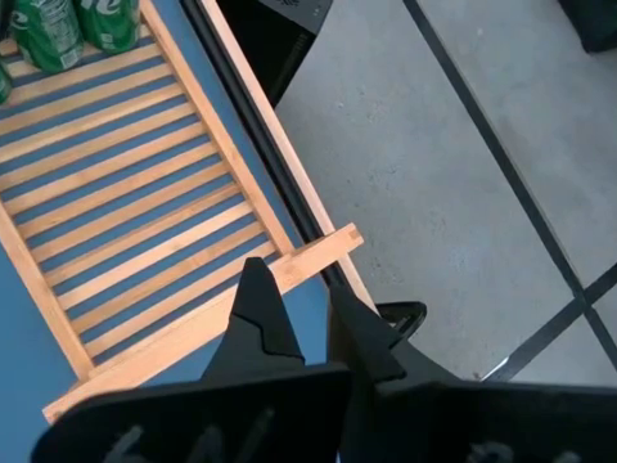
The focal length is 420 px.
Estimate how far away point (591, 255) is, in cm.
176.2
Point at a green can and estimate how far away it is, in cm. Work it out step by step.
Location: (106, 21)
Opposite edges: (81, 27), (138, 27)
Span in the image = 138 - 81 = 57 px
Physical span: about 5.4 cm
Depth = focal length * physical span / span in the image = 420 * 5.4 / 57 = 39.8 cm
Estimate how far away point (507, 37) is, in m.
1.891
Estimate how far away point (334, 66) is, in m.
1.568
